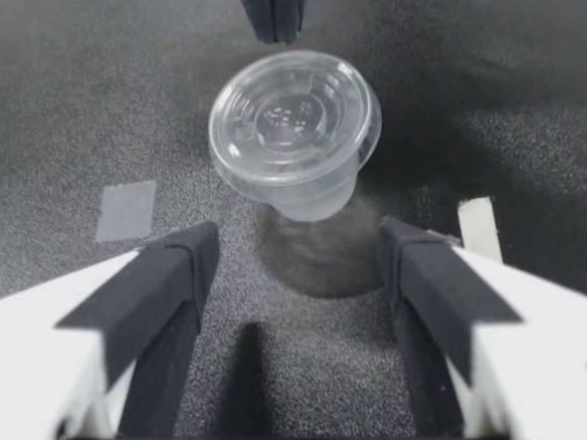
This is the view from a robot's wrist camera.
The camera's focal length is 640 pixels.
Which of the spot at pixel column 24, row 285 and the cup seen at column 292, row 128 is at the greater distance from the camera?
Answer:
The spot at pixel column 24, row 285.
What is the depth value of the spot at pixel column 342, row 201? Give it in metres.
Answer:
0.184 m.
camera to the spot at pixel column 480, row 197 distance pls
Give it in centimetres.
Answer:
18.2 cm.
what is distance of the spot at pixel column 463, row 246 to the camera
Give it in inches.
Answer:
6.9 in.
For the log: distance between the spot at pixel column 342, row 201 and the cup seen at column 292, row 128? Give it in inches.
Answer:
1.3 in.
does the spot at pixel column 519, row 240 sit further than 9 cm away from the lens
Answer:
Yes.
